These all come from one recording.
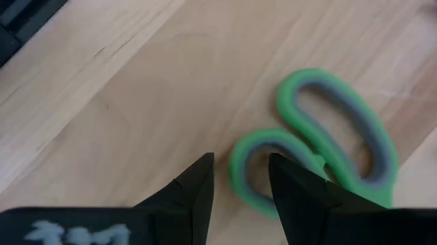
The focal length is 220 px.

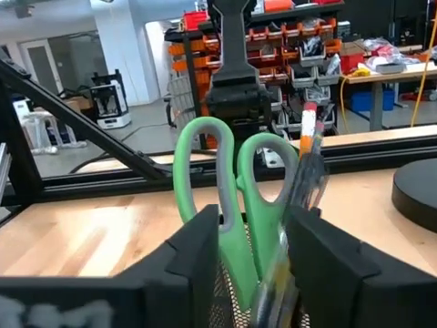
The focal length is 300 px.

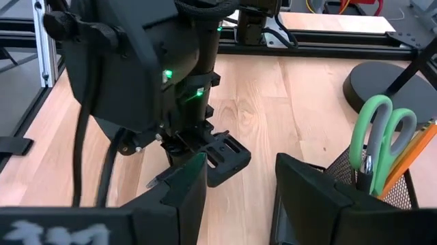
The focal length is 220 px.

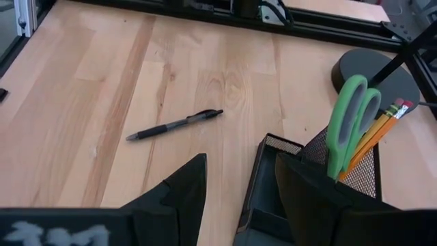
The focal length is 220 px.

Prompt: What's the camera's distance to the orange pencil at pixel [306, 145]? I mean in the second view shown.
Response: 15.4 cm

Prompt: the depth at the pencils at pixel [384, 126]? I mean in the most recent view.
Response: 22.0 cm

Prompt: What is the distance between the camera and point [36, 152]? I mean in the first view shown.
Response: 11.0 cm

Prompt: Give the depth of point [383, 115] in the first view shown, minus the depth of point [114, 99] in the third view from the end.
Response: -481.7 cm

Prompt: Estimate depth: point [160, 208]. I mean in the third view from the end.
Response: 41.1 cm

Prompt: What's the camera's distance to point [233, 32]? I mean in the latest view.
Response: 43.9 cm

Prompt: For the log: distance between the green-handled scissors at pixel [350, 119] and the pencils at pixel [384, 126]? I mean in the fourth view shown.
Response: 5.3 cm

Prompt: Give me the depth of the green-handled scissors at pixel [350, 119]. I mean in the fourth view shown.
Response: 19.8 cm

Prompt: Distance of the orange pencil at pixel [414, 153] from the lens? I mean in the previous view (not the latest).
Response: 20.7 cm

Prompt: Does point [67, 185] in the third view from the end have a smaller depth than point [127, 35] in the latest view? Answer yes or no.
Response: no

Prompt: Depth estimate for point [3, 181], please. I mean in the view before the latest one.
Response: 28.5 cm

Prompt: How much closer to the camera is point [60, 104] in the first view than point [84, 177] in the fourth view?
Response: 15.2 cm

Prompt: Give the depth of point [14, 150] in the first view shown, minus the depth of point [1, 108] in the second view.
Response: -32.5 cm

